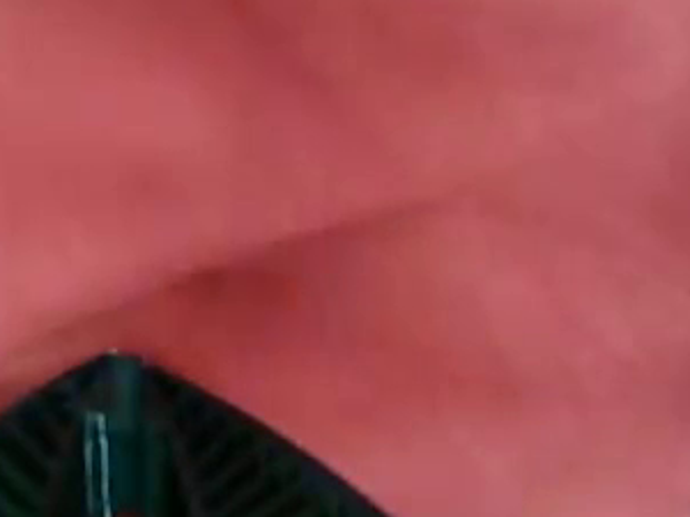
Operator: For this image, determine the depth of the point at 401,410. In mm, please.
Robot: Its depth is about 132 millimeters.
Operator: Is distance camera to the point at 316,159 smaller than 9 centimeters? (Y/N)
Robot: N
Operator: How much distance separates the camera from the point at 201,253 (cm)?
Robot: The point at 201,253 sits about 12.6 centimeters away.
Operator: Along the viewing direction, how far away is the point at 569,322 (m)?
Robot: Estimated at 0.134 meters.
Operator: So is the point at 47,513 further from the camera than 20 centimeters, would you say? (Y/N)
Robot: N
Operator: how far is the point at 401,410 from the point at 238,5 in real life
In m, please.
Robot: Close to 0.053 meters.
